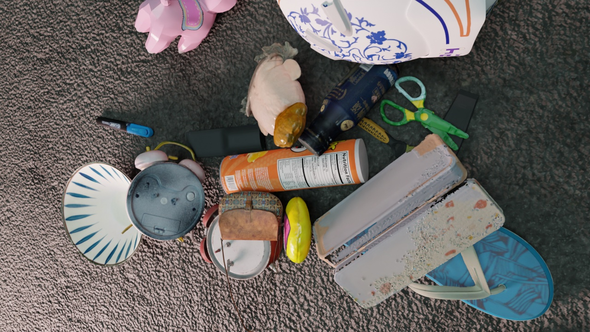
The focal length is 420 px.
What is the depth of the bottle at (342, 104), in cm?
56.4
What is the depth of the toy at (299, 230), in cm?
61.0
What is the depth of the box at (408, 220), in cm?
54.5
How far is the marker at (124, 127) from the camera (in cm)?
74.8
